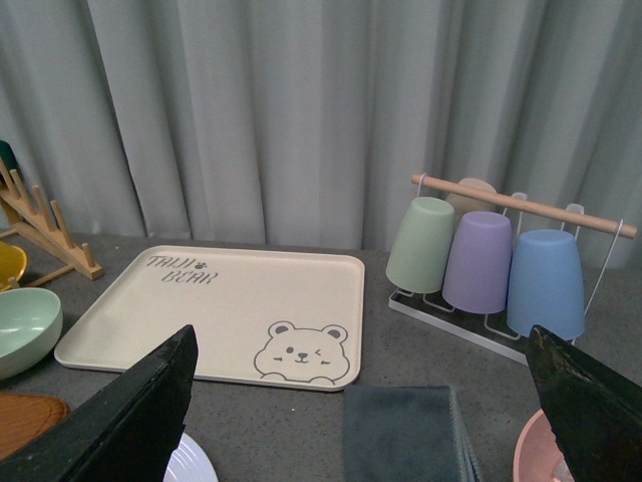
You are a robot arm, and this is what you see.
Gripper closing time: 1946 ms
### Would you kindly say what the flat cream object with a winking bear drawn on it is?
A rectangular tray or mat

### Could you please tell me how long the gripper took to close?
The gripper took 1946 ms to close.

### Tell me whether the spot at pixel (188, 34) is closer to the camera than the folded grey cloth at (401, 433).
No

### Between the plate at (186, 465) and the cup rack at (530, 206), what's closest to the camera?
The plate

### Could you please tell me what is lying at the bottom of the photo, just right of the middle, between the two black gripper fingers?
It is a folded dark grey cloth.

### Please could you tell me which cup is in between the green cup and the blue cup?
The purple cup

